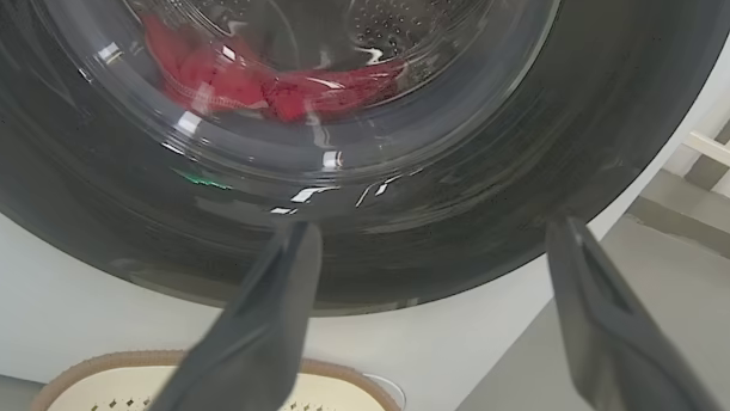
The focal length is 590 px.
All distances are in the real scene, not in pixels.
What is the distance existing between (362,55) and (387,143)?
76 millimetres

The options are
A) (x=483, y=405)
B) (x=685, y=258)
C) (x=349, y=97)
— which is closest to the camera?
(x=349, y=97)

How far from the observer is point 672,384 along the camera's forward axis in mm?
64

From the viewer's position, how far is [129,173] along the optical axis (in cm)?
39.5

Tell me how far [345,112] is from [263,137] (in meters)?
0.067

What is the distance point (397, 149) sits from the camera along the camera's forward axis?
0.430m

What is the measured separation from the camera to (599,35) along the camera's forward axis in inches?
12.98

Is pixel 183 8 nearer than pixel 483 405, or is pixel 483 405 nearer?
pixel 183 8

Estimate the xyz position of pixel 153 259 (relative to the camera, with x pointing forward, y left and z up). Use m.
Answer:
(0.417, 0.143, -0.038)

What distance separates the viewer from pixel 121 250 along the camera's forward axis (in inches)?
16.18

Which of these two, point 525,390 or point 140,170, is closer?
point 140,170

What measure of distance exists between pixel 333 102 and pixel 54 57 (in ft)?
0.620

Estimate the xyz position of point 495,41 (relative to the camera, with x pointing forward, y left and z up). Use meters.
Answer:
(0.383, -0.089, 0.111)

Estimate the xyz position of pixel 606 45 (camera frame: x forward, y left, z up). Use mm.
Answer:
(332, -146, 96)

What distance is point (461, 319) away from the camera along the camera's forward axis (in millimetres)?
523

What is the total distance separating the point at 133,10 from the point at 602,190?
0.348 meters

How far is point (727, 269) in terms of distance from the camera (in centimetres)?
151.7

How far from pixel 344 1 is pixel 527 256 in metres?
0.230

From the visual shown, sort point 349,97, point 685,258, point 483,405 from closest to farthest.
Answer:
point 349,97, point 483,405, point 685,258

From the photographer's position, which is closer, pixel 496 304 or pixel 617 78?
pixel 617 78

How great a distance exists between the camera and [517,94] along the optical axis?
362 mm

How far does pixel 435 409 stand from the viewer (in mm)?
605

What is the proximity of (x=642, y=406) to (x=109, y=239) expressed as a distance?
1.300 ft
